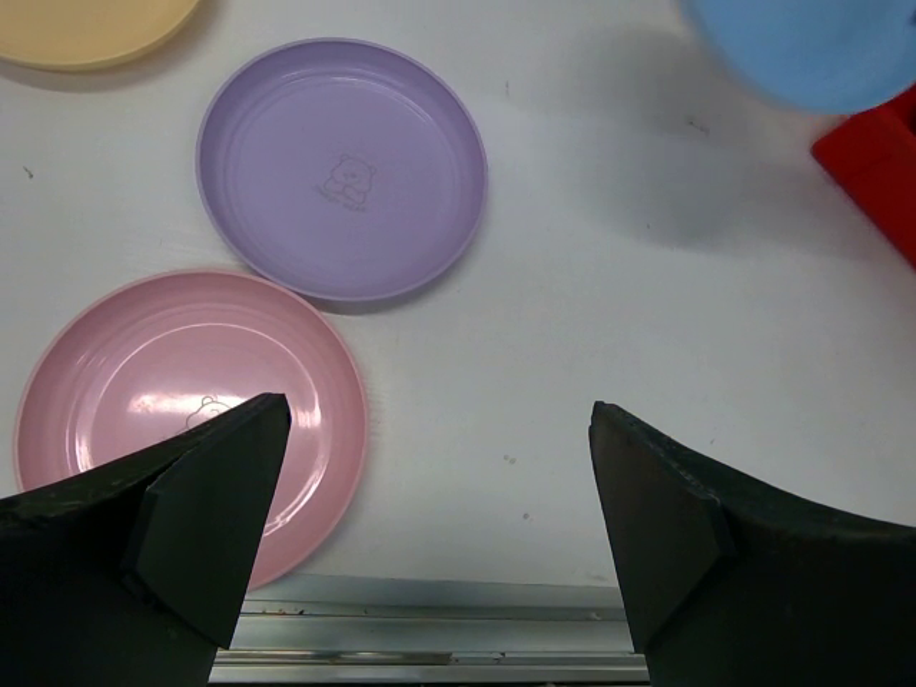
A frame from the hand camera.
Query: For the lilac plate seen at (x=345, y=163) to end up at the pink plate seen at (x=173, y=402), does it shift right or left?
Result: left
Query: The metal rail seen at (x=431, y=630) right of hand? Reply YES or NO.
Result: NO
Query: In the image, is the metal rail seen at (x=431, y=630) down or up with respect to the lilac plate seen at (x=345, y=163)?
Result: down
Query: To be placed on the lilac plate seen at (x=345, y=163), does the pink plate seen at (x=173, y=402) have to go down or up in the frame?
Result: up
